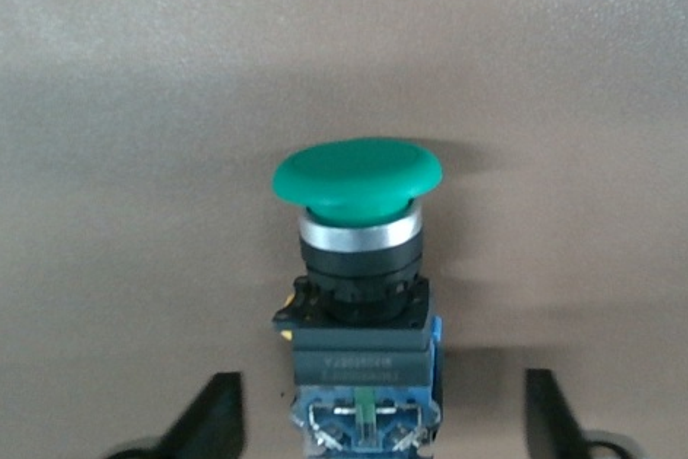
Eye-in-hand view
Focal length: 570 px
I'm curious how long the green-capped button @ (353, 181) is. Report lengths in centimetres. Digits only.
3.7
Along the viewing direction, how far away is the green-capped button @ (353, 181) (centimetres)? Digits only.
12.4
